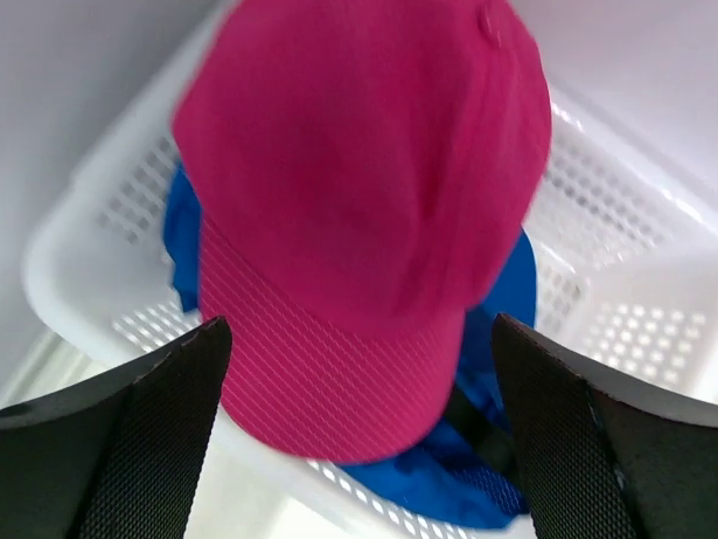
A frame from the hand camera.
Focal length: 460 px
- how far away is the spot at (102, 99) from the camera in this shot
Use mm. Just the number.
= 249
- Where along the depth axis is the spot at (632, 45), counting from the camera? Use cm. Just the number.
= 23.2
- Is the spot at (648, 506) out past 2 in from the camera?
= yes
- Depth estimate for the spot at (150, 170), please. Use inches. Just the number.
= 9.7
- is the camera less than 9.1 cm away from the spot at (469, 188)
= no
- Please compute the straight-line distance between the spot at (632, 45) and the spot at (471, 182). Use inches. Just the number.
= 5.4
